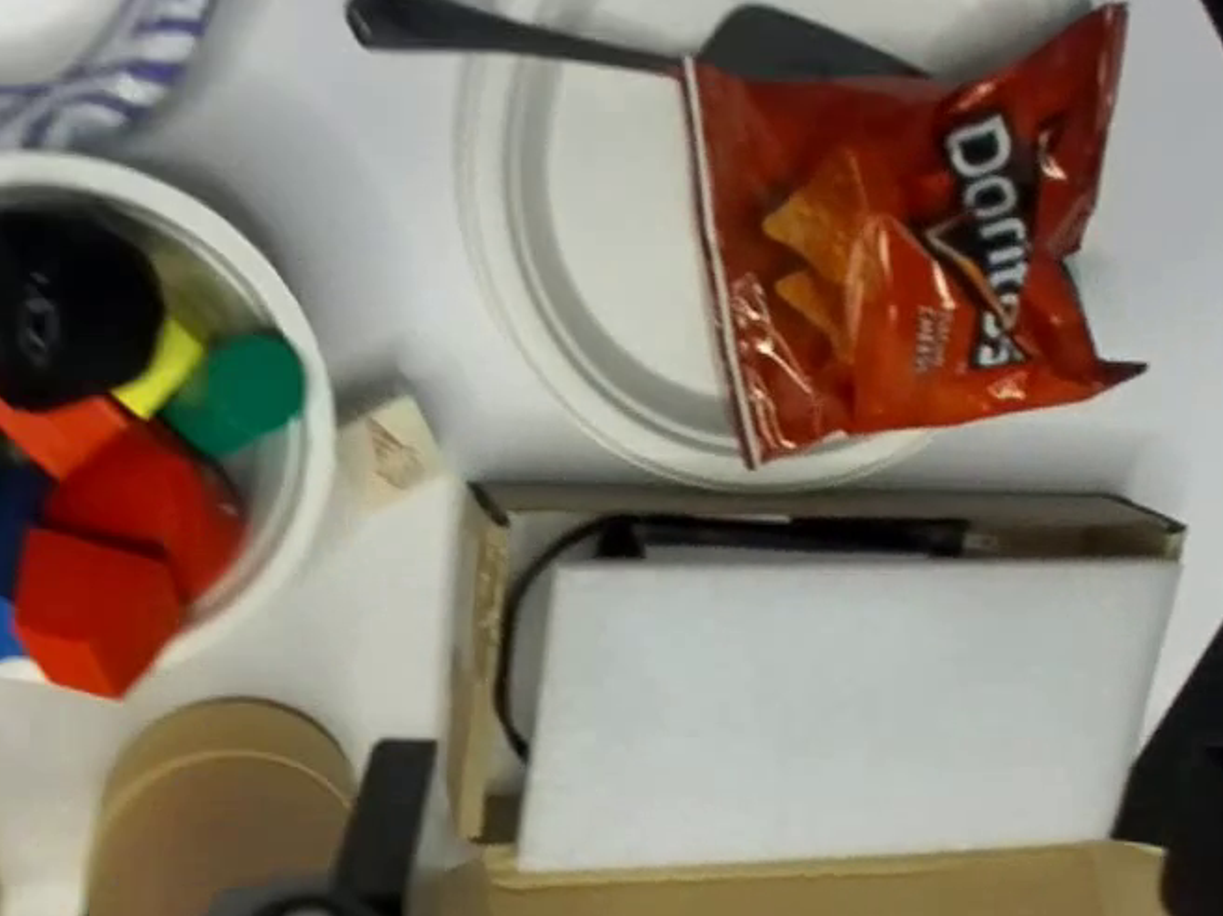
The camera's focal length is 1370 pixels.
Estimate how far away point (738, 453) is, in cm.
48.1
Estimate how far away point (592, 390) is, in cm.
46.3
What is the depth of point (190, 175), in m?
0.429
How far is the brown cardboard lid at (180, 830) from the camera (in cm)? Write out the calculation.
Actual span ≈ 9.7 cm
Opposite edges: (88, 882), (336, 744)
Apparent span = √((336 − 88)² + (882 − 744)²) = 284 px
Depth = focal length × actual span / apparent span = 1370 × 9.7 / 284 = 46.8 cm
